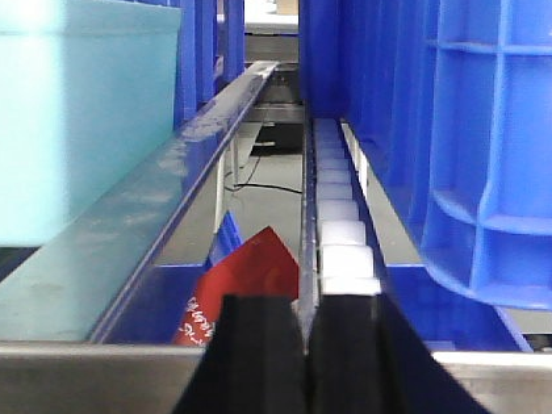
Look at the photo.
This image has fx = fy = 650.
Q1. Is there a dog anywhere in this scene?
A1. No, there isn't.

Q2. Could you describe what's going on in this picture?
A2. The view looks along a metal-edged frame with a row of pale rollers running away from the camera. A pale teal container sits on the left and a blue plastic container with ribs stands on the right. Below, a red item with white writing rests in something blue, and dark gripper fingers show at the bottom edge.

Q3. Depth reading at the spot at pixel (23, 187)? Report lengths in centimeters. Just the number.
A3. 27.5

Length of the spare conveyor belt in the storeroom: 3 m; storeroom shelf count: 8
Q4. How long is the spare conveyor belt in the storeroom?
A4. 3 m

Q5. I'd like the distance from the camera to the spot at pixel (458, 172). Report lengths in centimeters. Just the number.
A5. 24.3

Q6. depth of the point at (539, 79)
Report lengths in centimeters. Just the number.
A6. 20.4

